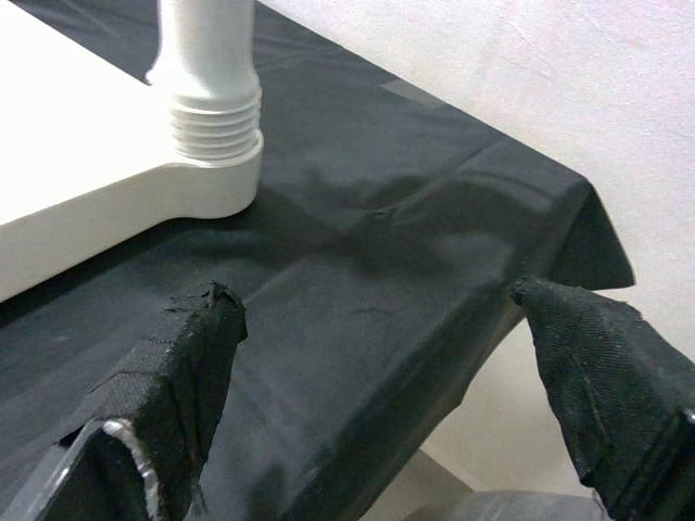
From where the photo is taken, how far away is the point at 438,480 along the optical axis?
81.3 centimetres

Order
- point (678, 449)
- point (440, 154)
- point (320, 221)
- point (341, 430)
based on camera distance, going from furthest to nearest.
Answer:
point (440, 154) > point (320, 221) > point (341, 430) > point (678, 449)

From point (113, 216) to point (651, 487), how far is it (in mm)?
230

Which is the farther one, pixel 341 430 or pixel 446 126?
pixel 446 126

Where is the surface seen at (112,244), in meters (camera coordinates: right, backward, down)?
(-0.122, -0.229, -0.007)

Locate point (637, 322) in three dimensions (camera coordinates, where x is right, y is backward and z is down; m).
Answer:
(0.052, -0.079, 0.012)

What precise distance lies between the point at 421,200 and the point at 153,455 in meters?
0.29

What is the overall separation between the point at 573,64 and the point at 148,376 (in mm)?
470

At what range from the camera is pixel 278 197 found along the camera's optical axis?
11.63 inches

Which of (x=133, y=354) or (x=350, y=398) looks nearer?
(x=133, y=354)

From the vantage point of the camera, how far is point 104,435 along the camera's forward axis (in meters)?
0.06

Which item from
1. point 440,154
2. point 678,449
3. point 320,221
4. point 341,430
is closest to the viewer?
point 678,449

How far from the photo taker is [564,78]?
1.388ft

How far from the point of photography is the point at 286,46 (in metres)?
0.50

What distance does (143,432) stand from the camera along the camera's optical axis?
0.06m

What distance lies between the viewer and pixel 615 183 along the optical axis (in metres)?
0.43

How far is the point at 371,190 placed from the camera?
0.33 metres

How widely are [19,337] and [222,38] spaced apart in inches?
6.34

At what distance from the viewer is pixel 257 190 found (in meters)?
0.29

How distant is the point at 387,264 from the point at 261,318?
8.9 cm

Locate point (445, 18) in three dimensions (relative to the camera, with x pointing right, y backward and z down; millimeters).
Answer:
(104, -465, -255)

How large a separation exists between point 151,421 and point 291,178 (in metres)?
0.26

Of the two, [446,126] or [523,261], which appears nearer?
[523,261]
